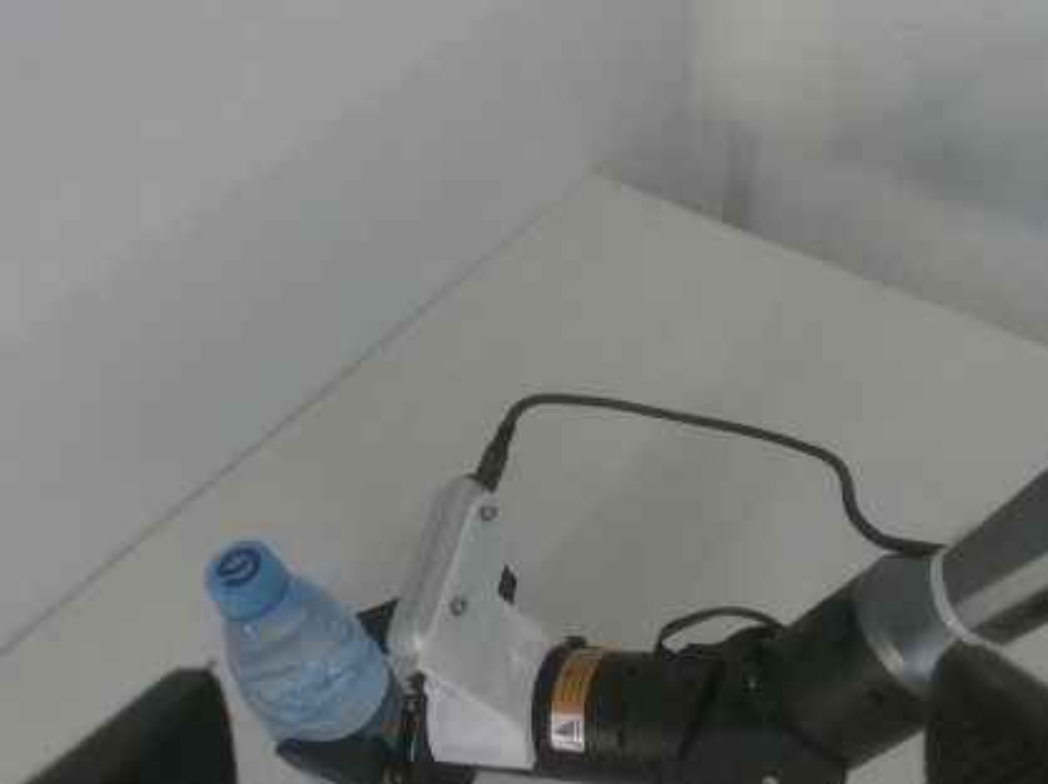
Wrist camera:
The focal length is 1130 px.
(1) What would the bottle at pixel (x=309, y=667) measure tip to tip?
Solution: Maybe 9.9 cm.
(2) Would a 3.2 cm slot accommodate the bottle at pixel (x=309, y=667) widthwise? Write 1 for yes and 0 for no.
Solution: 0
